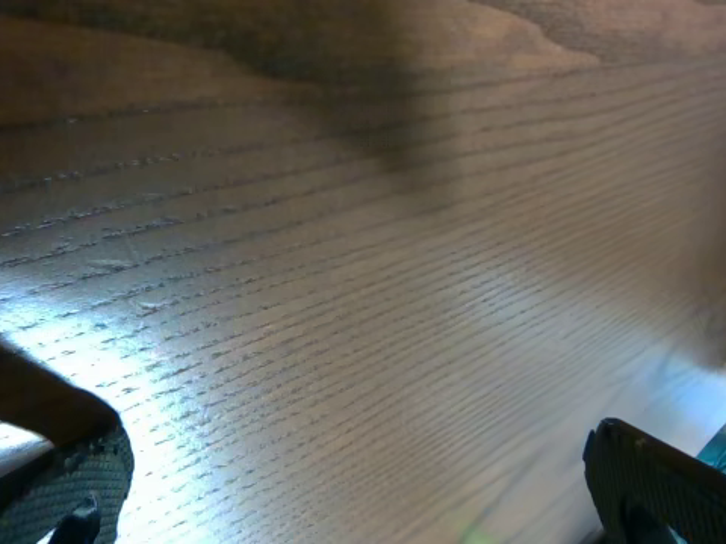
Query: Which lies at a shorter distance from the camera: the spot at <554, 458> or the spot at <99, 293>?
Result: the spot at <99, 293>
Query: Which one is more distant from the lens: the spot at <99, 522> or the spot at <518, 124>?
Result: the spot at <518, 124>
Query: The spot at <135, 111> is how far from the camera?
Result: about 76 mm
